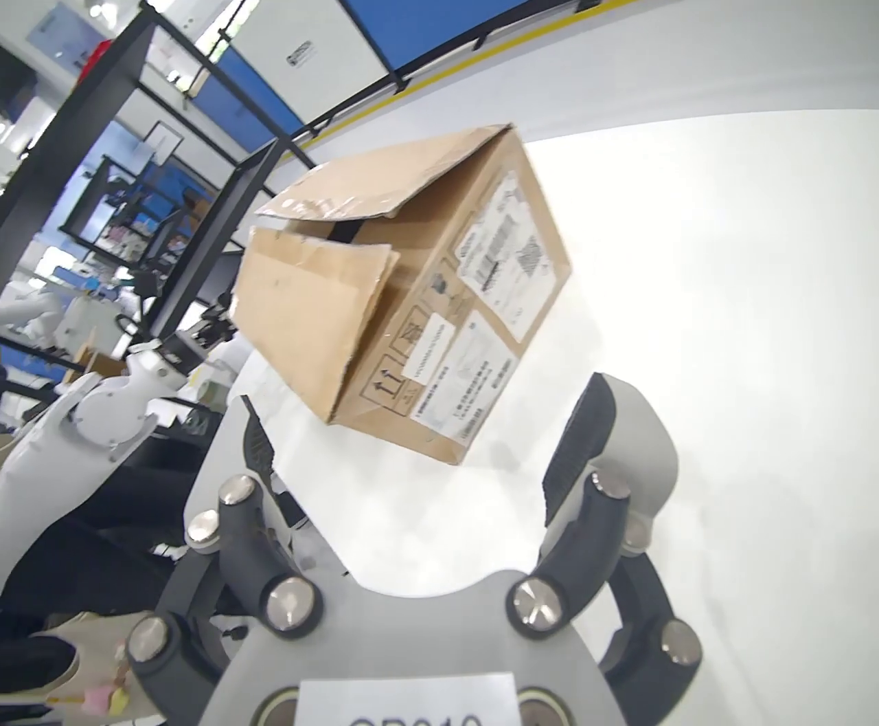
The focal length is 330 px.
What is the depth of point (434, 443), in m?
0.289
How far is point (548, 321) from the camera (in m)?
0.331
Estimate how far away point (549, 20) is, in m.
1.822
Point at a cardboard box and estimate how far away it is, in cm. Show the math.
Pixel: (401, 333)
Edge pixels: (315, 413), (480, 128)
Size in the image = sqrt((480 - 315)**2 + (413 - 128)**2) = 329 px
Real size ~ 22.8 cm
Distance = focal length * real size / size in the image = 330 * 22.8 / 329 = 22.9 cm
